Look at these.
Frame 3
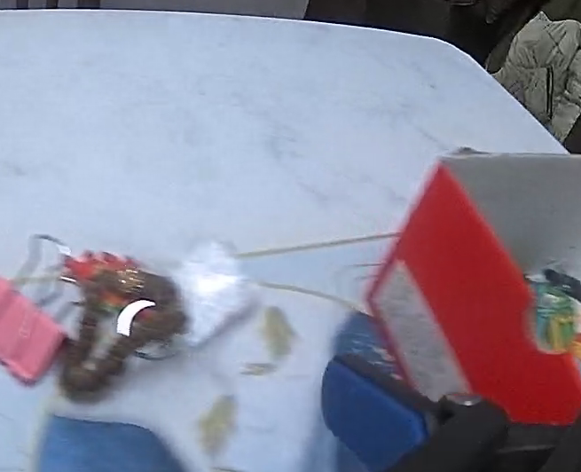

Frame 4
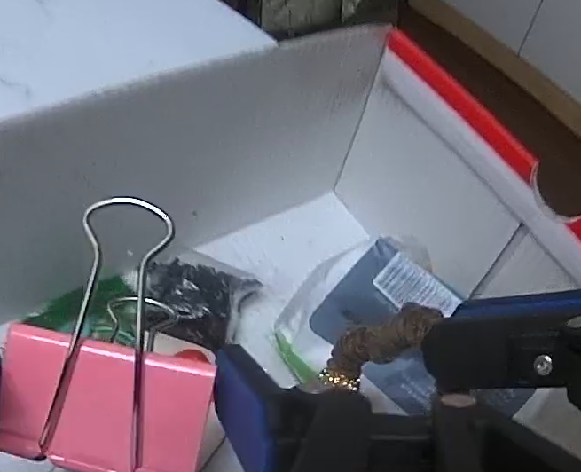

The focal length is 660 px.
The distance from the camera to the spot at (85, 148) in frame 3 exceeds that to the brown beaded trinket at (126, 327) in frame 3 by 11.9 cm.
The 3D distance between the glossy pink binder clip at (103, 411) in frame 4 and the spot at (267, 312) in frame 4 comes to 16.4 cm.
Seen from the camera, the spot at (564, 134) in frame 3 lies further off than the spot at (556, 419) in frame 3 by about 115.8 cm.
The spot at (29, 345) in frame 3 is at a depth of 29.0 cm.
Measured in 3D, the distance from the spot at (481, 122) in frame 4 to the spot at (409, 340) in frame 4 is 12.0 cm.
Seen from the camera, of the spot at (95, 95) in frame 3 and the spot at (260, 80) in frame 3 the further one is the spot at (260, 80) in frame 3.
